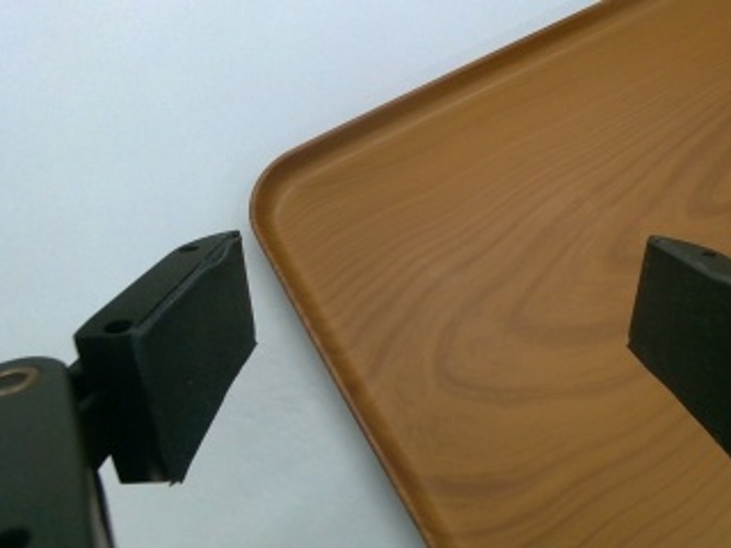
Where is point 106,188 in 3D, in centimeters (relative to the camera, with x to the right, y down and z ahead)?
(-12.8, -4.3, 25.7)

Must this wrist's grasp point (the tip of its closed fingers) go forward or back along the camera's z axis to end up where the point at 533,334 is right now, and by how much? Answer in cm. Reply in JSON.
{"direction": "forward", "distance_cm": 9.2}

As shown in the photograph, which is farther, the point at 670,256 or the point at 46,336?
the point at 46,336

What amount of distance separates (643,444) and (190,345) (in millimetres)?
173

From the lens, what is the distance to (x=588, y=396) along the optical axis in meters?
0.189

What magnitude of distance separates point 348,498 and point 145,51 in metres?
0.267

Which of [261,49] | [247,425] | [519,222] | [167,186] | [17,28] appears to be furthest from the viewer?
[17,28]

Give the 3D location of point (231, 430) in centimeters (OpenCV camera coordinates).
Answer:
(-5.3, 6.2, 20.2)

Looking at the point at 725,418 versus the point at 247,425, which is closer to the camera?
the point at 725,418

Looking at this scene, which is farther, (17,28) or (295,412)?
(17,28)

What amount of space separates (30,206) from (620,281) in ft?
0.923

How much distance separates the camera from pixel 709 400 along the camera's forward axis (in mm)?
79

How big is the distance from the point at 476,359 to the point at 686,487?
9.0 cm

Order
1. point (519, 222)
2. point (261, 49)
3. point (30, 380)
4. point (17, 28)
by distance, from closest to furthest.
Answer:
1. point (30, 380)
2. point (519, 222)
3. point (261, 49)
4. point (17, 28)

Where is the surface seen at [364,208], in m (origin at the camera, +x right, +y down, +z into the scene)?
(0.000, -0.031, 0.236)

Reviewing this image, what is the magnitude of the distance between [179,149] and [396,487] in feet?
0.646

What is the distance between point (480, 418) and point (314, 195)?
128 millimetres

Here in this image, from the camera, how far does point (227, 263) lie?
0.097m

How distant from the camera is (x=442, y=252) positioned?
0.728ft

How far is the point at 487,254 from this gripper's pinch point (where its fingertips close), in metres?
0.115

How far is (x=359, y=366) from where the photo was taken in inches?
8.06

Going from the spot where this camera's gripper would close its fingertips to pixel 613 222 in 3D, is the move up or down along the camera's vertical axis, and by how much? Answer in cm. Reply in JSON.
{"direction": "up", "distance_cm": 2.6}

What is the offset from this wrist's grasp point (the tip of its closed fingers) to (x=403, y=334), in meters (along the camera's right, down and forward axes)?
(-0.004, 0.023, 0.098)

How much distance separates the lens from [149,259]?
23.8cm

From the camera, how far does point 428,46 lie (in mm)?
279

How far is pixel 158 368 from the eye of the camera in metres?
0.076

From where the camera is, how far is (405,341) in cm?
20.7
